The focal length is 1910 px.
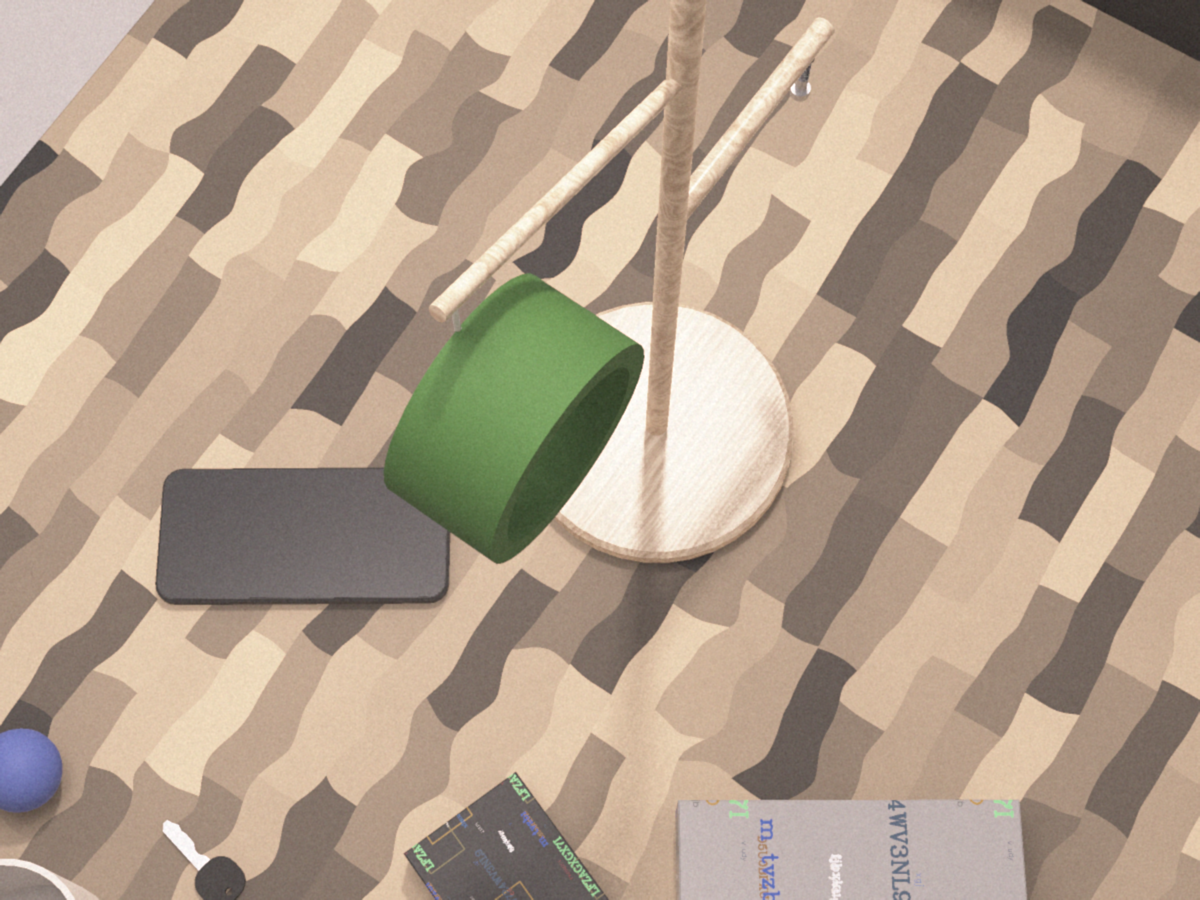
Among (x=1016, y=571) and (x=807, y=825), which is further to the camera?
(x=1016, y=571)

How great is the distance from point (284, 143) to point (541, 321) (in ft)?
1.697

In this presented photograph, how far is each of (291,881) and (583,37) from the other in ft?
1.730

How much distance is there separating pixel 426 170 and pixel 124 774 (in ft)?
1.274

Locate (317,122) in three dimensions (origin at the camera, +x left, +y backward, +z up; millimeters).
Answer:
(169, -1143, 196)

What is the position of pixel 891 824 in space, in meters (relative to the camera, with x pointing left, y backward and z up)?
(-0.147, -0.963, -0.189)

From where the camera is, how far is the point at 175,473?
1058mm

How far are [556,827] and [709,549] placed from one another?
0.572 feet

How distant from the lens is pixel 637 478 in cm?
105.1

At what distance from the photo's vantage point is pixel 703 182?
827mm

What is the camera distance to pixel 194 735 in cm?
101.6

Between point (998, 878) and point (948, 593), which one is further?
point (948, 593)

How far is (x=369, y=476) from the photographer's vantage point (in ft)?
3.470

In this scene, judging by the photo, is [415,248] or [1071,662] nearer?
[1071,662]

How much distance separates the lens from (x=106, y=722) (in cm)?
101.9

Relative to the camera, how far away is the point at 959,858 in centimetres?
95.7

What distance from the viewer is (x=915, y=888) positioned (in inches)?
37.48
